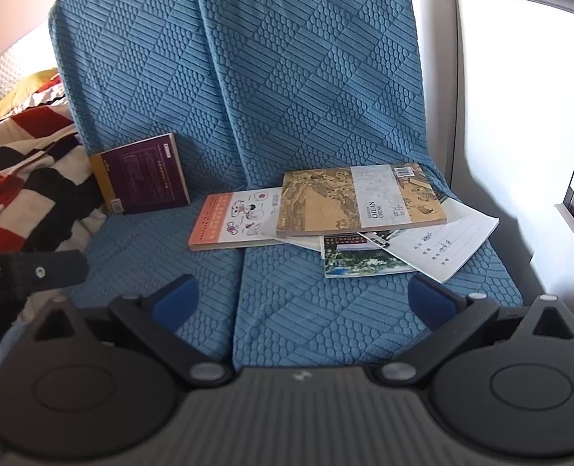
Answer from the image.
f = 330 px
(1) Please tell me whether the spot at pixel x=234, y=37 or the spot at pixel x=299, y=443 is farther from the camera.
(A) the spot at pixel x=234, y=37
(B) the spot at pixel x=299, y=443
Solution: A
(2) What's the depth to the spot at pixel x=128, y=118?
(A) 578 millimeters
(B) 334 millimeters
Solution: A
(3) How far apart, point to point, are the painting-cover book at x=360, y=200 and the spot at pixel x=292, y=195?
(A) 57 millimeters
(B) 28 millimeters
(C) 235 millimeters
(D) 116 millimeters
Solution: D
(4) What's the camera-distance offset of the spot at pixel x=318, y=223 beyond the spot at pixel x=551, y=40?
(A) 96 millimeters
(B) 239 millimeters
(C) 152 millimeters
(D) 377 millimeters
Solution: B
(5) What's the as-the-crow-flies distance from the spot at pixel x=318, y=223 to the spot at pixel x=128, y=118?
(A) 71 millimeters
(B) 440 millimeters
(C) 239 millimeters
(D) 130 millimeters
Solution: B
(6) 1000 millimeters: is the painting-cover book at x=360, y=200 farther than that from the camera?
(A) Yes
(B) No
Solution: B
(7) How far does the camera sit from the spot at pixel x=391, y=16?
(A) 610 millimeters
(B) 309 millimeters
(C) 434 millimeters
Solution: C
